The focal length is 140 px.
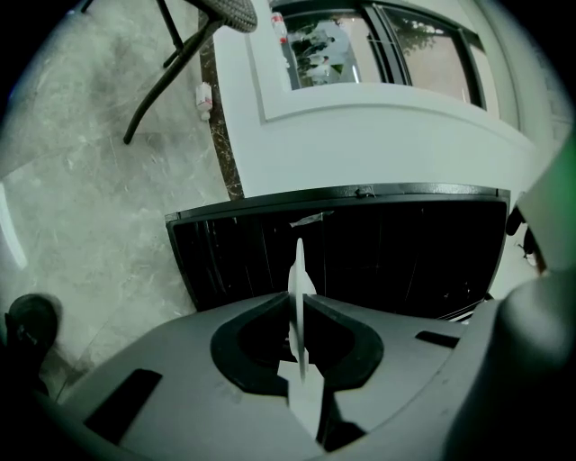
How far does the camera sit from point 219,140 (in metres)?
0.521

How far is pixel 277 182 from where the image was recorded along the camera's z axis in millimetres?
566

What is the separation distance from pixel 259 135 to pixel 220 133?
0.659 ft

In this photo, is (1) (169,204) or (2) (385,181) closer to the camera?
(1) (169,204)

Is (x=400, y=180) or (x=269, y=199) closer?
(x=269, y=199)

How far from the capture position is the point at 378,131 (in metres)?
0.399

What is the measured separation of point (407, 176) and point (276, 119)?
0.573m

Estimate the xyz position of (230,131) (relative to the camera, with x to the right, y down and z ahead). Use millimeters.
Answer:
(-267, -435, 496)

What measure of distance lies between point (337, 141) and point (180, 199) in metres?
0.609

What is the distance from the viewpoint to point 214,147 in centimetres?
53.7

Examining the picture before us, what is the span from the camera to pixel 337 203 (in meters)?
0.216

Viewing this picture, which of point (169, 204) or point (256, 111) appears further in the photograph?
point (256, 111)

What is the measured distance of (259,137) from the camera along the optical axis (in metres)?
0.495

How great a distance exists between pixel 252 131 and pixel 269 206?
46.4 centimetres

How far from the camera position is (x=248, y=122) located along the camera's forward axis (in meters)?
0.469

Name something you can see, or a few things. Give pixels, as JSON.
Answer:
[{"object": "black fridge", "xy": [361, 261]}]

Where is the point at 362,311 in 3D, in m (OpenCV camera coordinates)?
(0.038, 0.044, 0.062)

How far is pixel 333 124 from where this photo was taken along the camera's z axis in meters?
0.427
